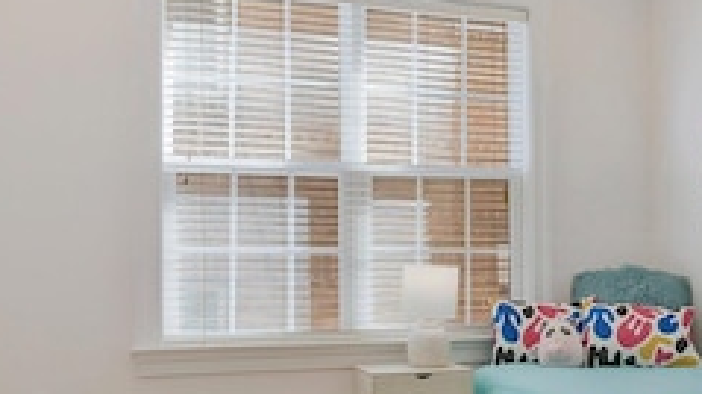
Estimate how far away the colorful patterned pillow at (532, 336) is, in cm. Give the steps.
Edge pixels: (492, 330), (584, 330)
Physical size ≈ 39.8 cm
Size in the image = 584 - 492 = 92 px
Focal length ≈ 860 px
Distance = focal length × physical size / size in the image = 860 × 39.8 / 92 = 372.0 cm
